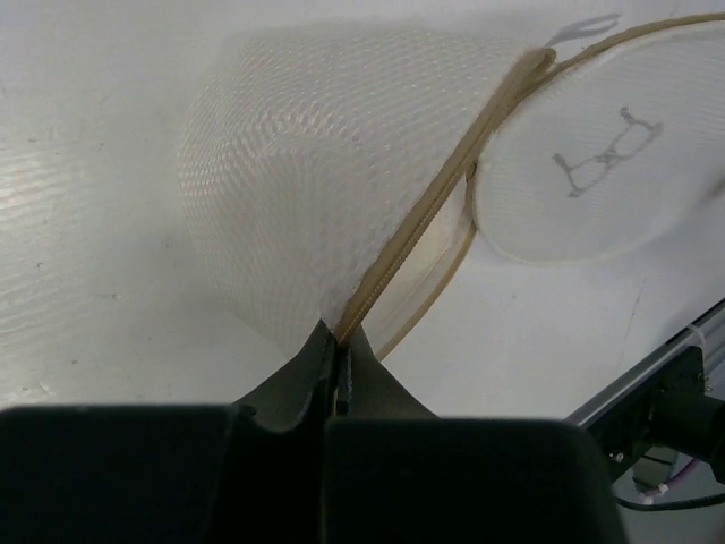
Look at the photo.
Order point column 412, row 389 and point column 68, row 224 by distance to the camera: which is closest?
Point column 68, row 224 is in front.
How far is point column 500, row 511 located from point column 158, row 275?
They're about 22.8 cm apart.
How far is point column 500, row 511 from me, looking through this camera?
Its depth is about 2.9 cm.
